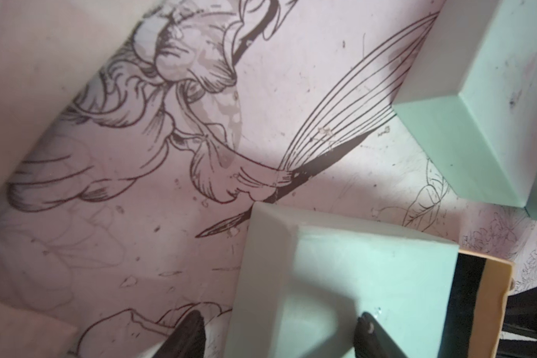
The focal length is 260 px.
Suppose something hits the pale mint block @ (327,267) on the side next to the larger mint-green block @ (486,84). Does the pale mint block @ (327,267) move right or left in the image? Answer: left
If a rail moved the gripper sideways until it reached the larger mint-green block @ (486,84), would it carry the gripper left or right in the camera image? Answer: right
